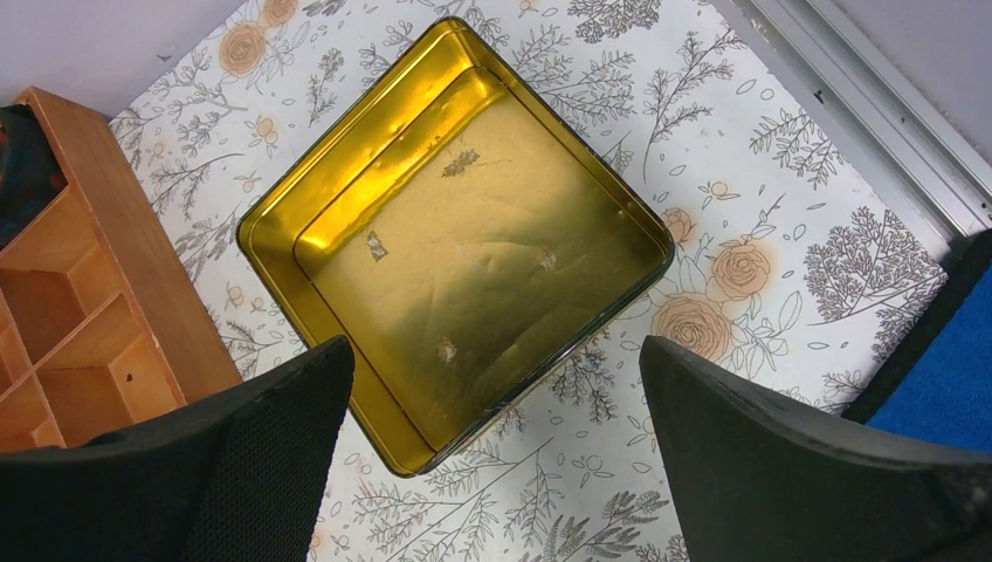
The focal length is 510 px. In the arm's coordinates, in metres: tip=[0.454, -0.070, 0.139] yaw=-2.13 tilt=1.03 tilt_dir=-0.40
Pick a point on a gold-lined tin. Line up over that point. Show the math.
Gold-lined tin: pixel (449, 240)
Spot straight below the gripper: (546, 351)
Error right in the picture ≈ -0.066 m
Error up in the picture ≈ 0.065 m
Picture right, in the arm's axes = (cos(yaw), sin(yaw)) = (cos(-2.13), sin(-2.13)) = (-0.531, -0.848)
Picture up, in the arm's axes = (-sin(yaw), cos(yaw)) = (0.848, -0.531)
Move = error right × picture right + error up × picture up = -0.066 × (-0.531, -0.848) + 0.065 × (0.848, -0.531) = (0.090, 0.021) m
Goal = tip + move = (0.454, -0.070) + (0.090, 0.021) = (0.544, -0.049) m
Distance to move = √(0.090² + 0.021²) = 0.092 m
Lined up before moving (within 0.02 m)? 0.092 ≥ 0.02, so no
